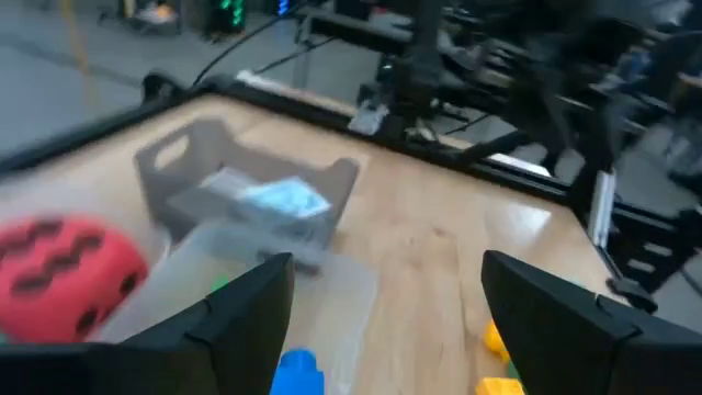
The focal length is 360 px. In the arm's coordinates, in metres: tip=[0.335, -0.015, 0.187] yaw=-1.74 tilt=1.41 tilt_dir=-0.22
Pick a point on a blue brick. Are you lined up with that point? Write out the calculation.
Blue brick: at (296, 371)
Where the gripper would land if lowered vertically: below the picture
Offset right in the picture ≈ -0.008 m
Offset up in the picture ≈ 0.065 m
Picture right, in the arm's axes = (cos(yaw), sin(yaw)) = (cos(-1.74), sin(-1.74)) = (-0.168, -0.986)
Picture up, in the arm's axes = (-sin(yaw), cos(yaw)) = (0.986, -0.168)
Move = offset right × picture right + offset up × picture up = -0.008 × (-0.168, -0.986) + 0.065 × (0.986, -0.168) = (0.065, -0.003) m
New position = tip + move = (0.335, -0.015) + (0.065, -0.003) = (0.400, -0.018) m
Distance to move = √(0.065² + (-0.003)²) = 0.065 m
Lined up (within 0.02 m)? 0.065 ≥ 0.02, so no
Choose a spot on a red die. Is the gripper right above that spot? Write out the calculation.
Red die: at (66, 273)
Where the gripper would land if lowered vertically: below the picture
Offset right in the picture ≈ -0.152 m
Offset up in the picture ≈ 0.069 m
Picture right, in the arm's axes = (cos(yaw), sin(yaw)) = (cos(-1.74), sin(-1.74)) = (-0.168, -0.986)
Picture up, in the arm's axes = (-sin(yaw), cos(yaw)) = (0.986, -0.168)
Move = offset right × picture right + offset up × picture up = -0.152 × (-0.168, -0.986) + 0.069 × (0.986, -0.168) = (0.094, 0.138) m
New position = tip + move = (0.335, -0.015) + (0.094, 0.138) = (0.429, 0.123) m
Distance to move = √(0.094² + 0.138²) = 0.167 m
Lined up (within 0.02 m)? 0.167 ≥ 0.02, so no
